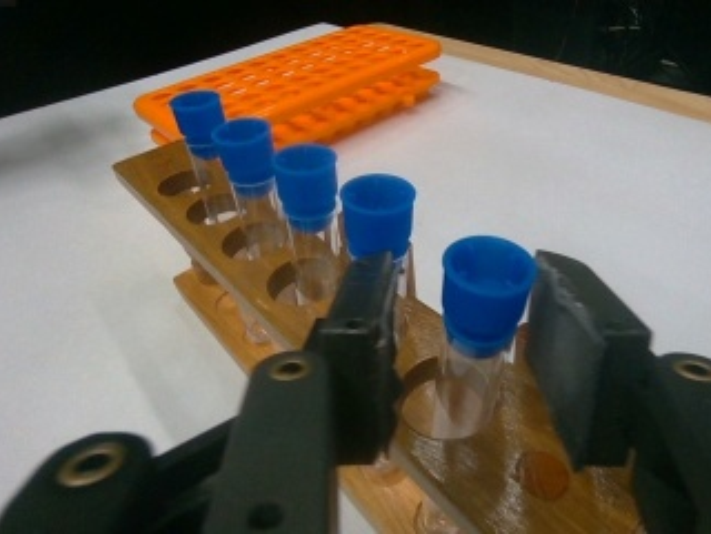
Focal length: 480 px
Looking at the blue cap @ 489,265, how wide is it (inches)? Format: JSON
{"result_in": 0.5}

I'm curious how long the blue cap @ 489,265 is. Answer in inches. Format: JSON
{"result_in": 0.8}

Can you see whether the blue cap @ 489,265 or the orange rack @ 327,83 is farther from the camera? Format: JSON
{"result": "orange rack"}

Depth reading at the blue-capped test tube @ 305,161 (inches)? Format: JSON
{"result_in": 5.0}

